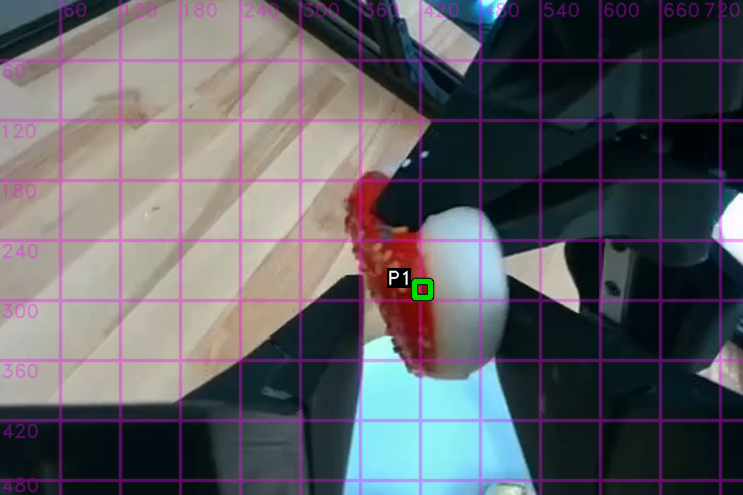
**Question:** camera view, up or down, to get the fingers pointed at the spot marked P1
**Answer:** As shown by the wrist cam, the gripper reaches the spot marked P1 in aim by moving up.

